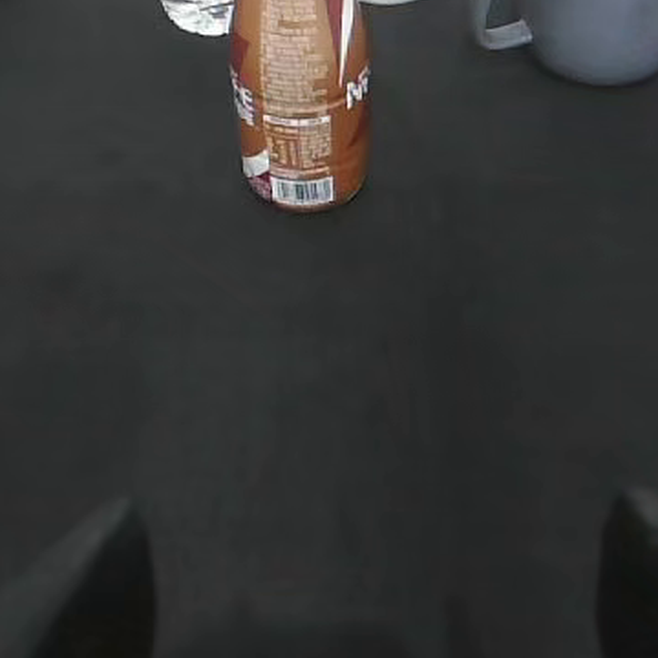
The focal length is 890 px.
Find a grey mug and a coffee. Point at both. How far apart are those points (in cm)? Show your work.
Grey mug: pixel (593, 17), depth ≈ 38.8 cm
Coffee: pixel (298, 90), depth ≈ 31.4 cm
Gap in the image plane ≈ 13.1 cm
Depth gap = 38.8 - 31.4 = 7.4 cm
Total distance = √(gap in the image plane² + depth gap²) = √(13.1² + 7.4²) = 15.0 cm
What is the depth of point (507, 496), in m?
0.272
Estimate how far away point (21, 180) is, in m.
0.362
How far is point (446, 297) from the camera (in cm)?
32.4
